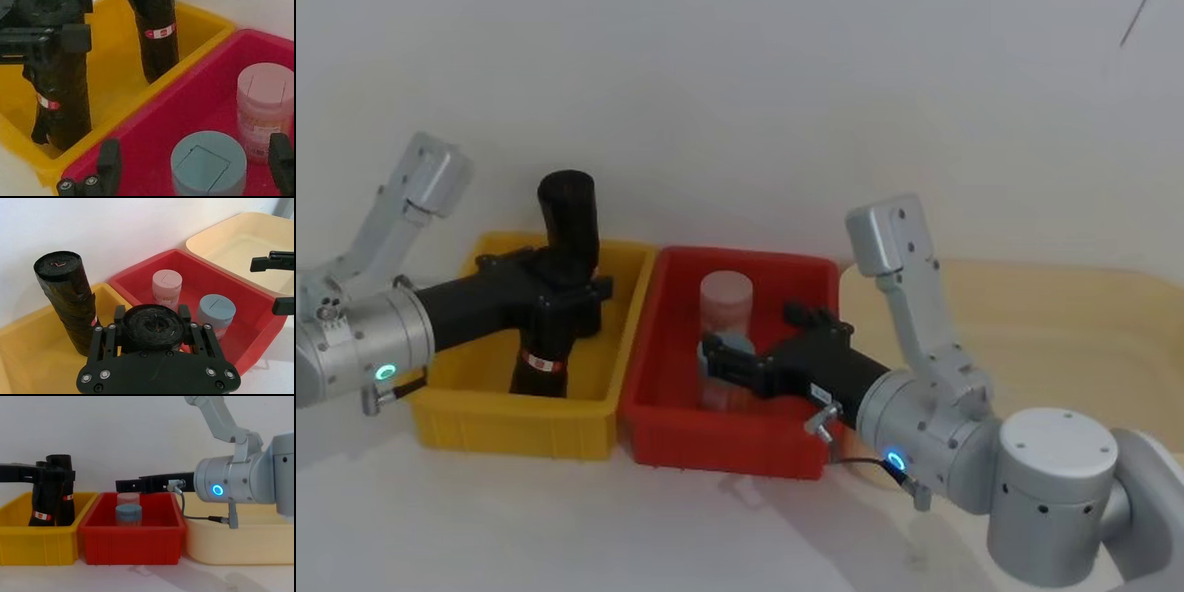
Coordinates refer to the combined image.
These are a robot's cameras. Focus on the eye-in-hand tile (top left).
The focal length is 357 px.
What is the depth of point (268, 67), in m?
0.29
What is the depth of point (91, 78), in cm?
41.8
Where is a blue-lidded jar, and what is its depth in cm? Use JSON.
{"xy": [201, 173], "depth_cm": 21.6}
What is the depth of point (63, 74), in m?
0.27
